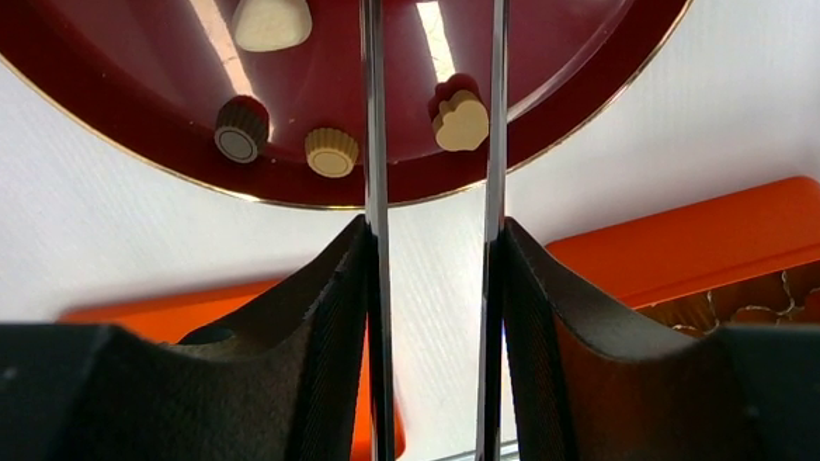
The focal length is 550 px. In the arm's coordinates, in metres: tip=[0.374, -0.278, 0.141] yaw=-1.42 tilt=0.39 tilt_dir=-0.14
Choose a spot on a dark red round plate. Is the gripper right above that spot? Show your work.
Dark red round plate: at (113, 20)
Going straight down, the gripper lands at: (405, 73)
Offset right in the image ≈ -0.121 m
Offset up in the image ≈ 0.028 m
Image right, in the arm's axes = (cos(yaw), sin(yaw)) = (cos(-1.42), sin(-1.42)) = (0.150, -0.989)
Image up, in the arm's axes = (-sin(yaw), cos(yaw)) = (0.989, 0.150)
Move = offset right · image right + offset up · image up = -0.121 · (0.150, -0.989) + 0.028 · (0.989, 0.150) = (0.010, 0.124) m
Target = tip + move = (0.374, -0.278) + (0.010, 0.124) = (0.384, -0.154) m
Length of the move = √(0.010² + 0.124²) = 0.124 m
Lined up (within 0.02 m)? 0.124 ≥ 0.02, so no
